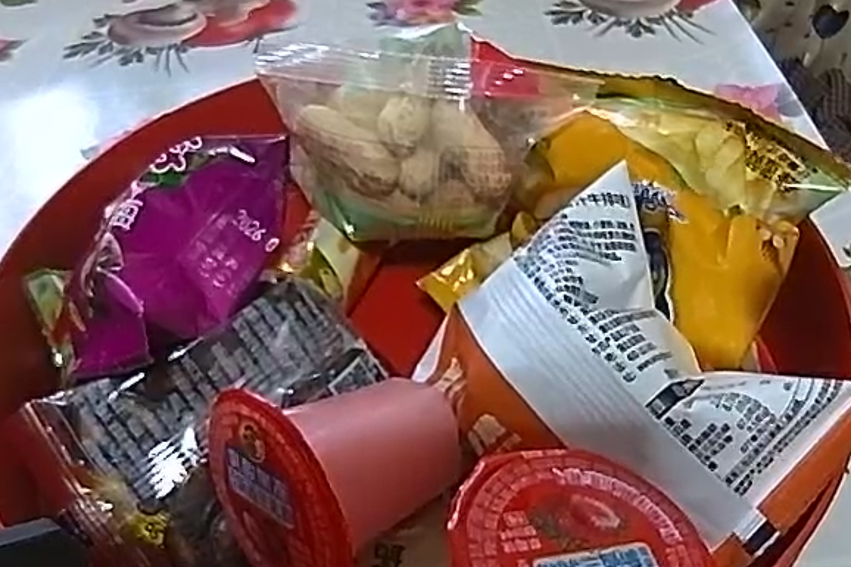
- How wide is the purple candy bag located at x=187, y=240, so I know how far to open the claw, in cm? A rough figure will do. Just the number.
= 3
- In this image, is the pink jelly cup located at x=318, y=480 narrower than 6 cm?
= Yep
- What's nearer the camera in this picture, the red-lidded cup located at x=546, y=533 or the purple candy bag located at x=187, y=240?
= red-lidded cup
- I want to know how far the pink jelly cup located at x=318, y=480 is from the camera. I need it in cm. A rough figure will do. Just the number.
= 14
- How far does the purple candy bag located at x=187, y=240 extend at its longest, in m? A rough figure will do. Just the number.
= 0.06
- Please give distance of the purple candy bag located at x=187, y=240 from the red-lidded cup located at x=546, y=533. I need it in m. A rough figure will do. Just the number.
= 0.09
